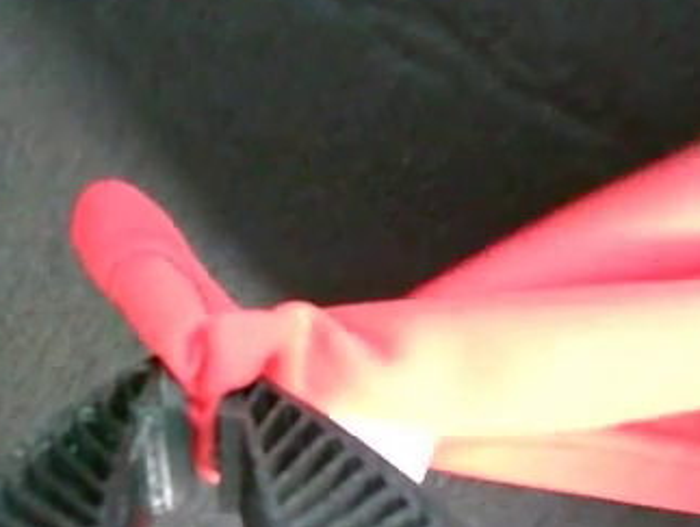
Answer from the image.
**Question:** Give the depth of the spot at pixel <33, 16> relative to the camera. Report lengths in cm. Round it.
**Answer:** Its depth is about 18 centimeters.

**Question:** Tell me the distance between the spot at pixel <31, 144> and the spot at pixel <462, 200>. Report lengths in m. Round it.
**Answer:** I'd say 0.08 meters.

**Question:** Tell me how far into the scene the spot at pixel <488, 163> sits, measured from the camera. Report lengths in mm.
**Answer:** Roughly 172 millimeters.

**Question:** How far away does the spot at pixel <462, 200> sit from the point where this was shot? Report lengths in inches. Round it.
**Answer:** The depth is 7 inches.

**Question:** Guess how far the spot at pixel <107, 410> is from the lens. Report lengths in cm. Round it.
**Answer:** Close to 11 centimeters.

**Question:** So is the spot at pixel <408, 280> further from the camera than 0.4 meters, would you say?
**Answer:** No

